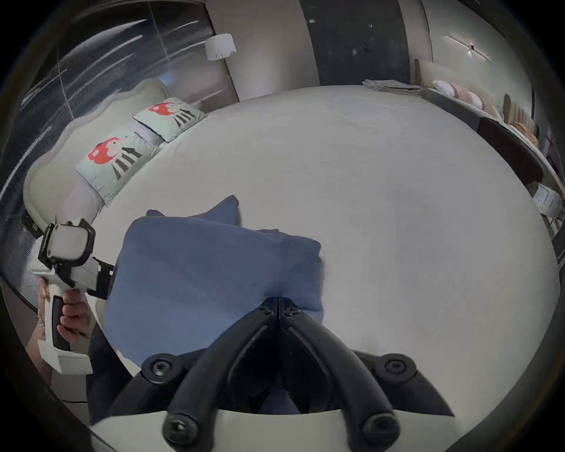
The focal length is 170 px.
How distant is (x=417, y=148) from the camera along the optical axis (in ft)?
0.678

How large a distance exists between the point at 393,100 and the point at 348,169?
0.617 meters

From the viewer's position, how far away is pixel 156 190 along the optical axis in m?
0.326

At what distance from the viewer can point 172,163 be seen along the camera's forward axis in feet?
1.411

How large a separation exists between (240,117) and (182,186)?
46.5cm

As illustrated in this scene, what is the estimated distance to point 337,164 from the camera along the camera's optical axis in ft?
0.692

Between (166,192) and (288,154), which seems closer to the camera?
(288,154)

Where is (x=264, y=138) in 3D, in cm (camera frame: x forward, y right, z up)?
(32.9, -3.9, 19.1)

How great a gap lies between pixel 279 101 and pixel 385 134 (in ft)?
1.959

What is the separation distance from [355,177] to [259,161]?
0.155 metres

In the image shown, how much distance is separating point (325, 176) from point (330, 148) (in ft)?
0.258

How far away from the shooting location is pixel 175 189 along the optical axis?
28.7 cm

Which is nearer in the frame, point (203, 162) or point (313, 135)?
point (313, 135)

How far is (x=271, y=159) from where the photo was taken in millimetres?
257

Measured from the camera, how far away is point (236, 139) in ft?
1.234

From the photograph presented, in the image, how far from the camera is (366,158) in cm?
21.0

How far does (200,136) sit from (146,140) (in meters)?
0.656

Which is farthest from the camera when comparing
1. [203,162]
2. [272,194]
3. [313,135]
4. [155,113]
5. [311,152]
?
[155,113]

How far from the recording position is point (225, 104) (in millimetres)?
1915

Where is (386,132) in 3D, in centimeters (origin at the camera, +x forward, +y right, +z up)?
(25.5, 20.6, 18.7)

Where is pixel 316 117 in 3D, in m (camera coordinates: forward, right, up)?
(0.360, 0.086, 0.276)

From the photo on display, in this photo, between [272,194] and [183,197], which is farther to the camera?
[183,197]

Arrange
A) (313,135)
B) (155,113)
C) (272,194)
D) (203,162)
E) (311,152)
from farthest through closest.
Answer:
(155,113)
(203,162)
(313,135)
(311,152)
(272,194)
